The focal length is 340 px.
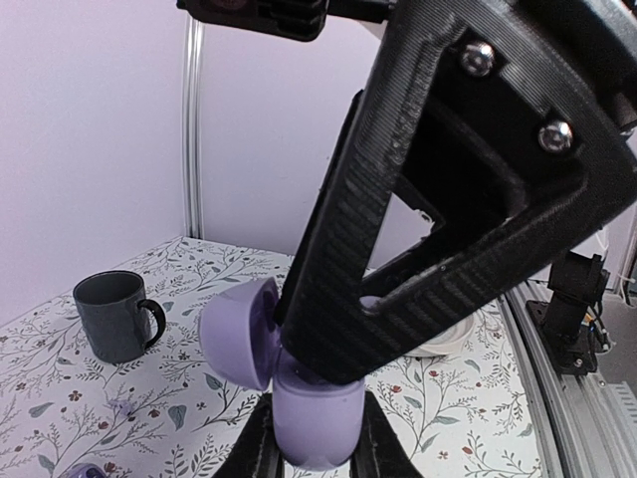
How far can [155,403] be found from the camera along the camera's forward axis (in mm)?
293

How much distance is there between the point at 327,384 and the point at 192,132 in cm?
78.4

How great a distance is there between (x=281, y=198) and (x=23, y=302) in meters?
0.545

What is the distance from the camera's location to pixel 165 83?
2.104 ft

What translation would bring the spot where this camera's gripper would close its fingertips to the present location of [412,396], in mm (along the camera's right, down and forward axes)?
(104, 123, 234)

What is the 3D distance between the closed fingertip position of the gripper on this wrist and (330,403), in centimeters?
4.0

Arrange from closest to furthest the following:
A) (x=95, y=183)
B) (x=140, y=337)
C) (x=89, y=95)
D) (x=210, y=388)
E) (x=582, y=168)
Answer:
(x=582, y=168)
(x=210, y=388)
(x=140, y=337)
(x=89, y=95)
(x=95, y=183)

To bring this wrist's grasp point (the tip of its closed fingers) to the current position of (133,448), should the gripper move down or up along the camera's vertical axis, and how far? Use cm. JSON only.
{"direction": "down", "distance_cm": 14.2}

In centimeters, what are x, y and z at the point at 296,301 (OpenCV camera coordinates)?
(-0.3, 1.1, 5.7)

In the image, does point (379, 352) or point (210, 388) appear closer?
point (379, 352)

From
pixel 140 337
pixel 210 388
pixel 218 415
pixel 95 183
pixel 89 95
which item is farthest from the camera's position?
pixel 95 183

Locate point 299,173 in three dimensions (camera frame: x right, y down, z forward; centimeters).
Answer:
(-3.4, -12.7, 69.9)

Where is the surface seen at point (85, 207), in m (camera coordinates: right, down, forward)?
(-0.408, -0.048, 0.505)

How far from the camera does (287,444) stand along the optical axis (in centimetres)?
6.2

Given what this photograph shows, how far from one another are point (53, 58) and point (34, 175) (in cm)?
18.9

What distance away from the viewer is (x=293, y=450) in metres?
0.062

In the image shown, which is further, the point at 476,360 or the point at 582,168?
the point at 476,360

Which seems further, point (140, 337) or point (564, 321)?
point (564, 321)

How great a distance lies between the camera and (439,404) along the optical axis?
314 millimetres

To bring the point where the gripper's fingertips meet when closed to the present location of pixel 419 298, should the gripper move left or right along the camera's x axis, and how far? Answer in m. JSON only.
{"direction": "right", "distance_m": 0.017}

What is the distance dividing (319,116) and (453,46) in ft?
2.081

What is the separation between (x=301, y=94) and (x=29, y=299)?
0.628 meters

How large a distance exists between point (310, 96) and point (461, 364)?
1.806ft

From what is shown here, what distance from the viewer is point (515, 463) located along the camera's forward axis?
0.744ft

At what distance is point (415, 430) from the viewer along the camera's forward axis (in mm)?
281

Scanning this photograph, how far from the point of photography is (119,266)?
0.597 metres

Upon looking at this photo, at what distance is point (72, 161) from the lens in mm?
461
